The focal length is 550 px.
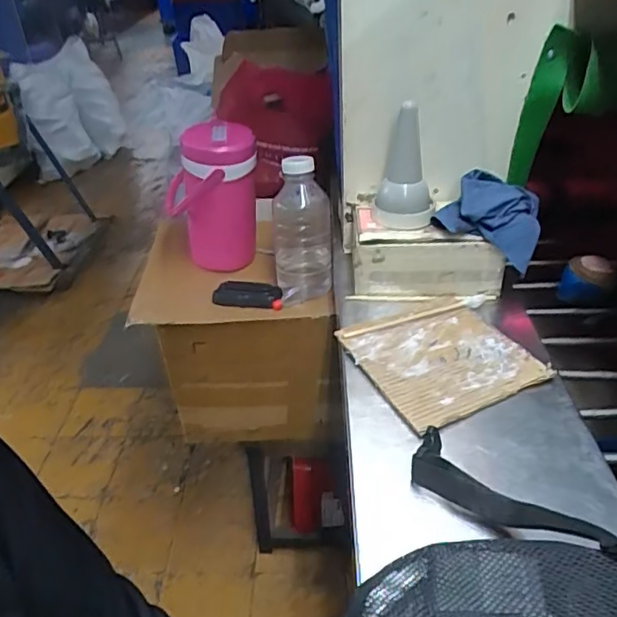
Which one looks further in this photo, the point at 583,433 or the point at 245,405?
the point at 245,405

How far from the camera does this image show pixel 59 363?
1.784m

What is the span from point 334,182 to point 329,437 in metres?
0.506

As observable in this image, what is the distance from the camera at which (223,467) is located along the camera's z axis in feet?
4.986

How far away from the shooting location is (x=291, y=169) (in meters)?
0.828

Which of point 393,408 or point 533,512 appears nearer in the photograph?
point 533,512

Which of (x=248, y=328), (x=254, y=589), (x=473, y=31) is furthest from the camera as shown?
(x=254, y=589)

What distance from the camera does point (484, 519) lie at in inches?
17.66

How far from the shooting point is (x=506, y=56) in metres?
0.718

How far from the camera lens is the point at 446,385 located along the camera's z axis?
1.934 feet

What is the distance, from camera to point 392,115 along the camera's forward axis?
79.1 centimetres

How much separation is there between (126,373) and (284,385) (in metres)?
1.073

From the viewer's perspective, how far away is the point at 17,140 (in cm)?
211.6

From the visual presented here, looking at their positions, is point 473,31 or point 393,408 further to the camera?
point 473,31

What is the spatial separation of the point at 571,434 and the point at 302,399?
1.642 feet

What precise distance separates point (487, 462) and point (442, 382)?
10.8cm

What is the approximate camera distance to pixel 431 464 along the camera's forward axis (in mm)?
480

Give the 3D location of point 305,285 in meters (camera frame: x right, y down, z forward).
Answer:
(-0.004, -0.037, 0.907)

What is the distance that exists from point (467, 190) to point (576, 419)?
12.18 inches

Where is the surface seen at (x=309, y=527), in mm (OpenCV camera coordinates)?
(3, 500, 1250)

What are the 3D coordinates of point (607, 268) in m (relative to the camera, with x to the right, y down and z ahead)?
(0.412, -0.056, 0.756)

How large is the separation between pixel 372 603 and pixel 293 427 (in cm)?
65.1

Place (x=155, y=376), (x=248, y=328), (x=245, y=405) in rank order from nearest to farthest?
1. (x=248, y=328)
2. (x=245, y=405)
3. (x=155, y=376)
